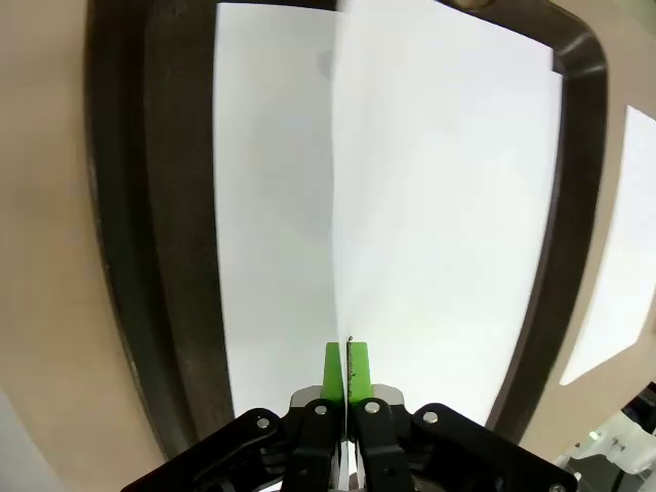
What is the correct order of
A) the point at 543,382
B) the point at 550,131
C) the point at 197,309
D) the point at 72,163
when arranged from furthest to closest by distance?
the point at 543,382, the point at 550,131, the point at 197,309, the point at 72,163

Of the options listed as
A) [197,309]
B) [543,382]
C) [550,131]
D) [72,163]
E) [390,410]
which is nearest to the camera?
[390,410]

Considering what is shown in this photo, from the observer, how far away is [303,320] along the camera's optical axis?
19.0 cm

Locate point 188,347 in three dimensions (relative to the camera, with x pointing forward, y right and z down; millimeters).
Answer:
(172, -73, 42)

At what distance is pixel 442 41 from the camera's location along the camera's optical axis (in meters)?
0.16

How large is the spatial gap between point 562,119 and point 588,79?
0.04m

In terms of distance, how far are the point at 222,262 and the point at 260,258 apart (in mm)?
18

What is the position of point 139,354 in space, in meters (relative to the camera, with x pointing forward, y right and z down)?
(0.158, -0.094, 0.044)

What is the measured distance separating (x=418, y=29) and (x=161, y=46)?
0.391ft

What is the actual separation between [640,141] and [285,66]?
1.121 feet

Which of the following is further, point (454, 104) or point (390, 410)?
point (454, 104)

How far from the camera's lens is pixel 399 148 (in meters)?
0.17

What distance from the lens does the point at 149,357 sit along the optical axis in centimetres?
16.1

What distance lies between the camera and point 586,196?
0.21 m

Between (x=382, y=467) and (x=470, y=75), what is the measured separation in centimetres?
18.7

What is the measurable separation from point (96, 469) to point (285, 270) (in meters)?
0.19

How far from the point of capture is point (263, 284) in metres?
0.17

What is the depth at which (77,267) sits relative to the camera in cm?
13.9

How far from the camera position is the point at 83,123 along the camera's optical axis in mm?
119

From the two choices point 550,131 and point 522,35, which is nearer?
point 522,35

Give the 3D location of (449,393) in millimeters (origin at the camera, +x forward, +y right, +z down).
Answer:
(261, 88, 99)

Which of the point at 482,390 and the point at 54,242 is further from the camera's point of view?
the point at 482,390

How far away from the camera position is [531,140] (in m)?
0.20
